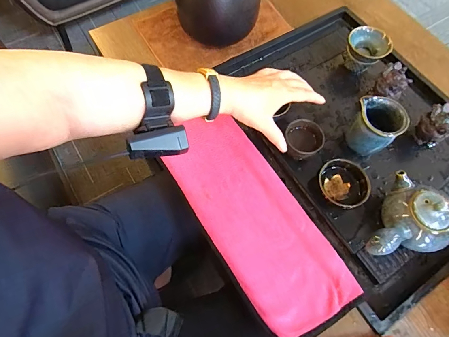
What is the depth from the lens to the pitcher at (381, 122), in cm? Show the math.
Edge pixels: (346, 129), (407, 129)
True span across the view ~ 9.5 cm
Apparent span = 407 - 346 = 61 px
Focal length ~ 290 px
Distance = focal length * true span / apparent span = 290 * 9.5 / 61 = 45.2 cm
